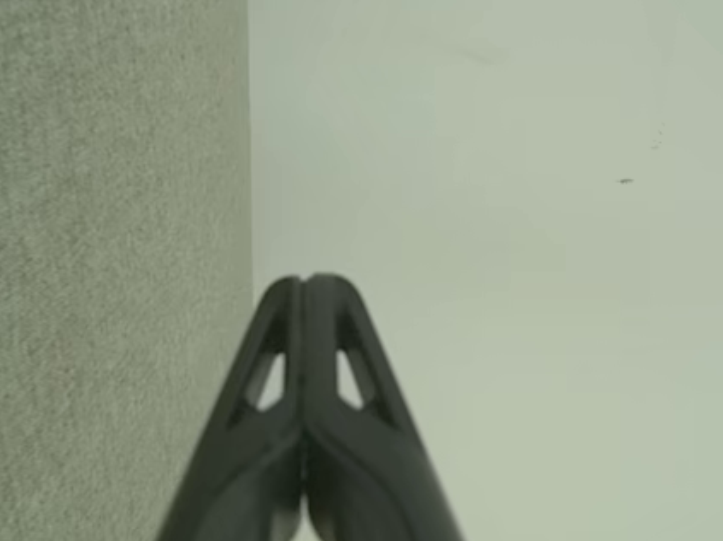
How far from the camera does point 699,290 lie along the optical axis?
0.425 m

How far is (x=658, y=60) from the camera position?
0.400 m

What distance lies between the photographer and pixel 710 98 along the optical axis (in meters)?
0.399

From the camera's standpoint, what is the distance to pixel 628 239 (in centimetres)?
42.3

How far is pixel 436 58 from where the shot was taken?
0.421m
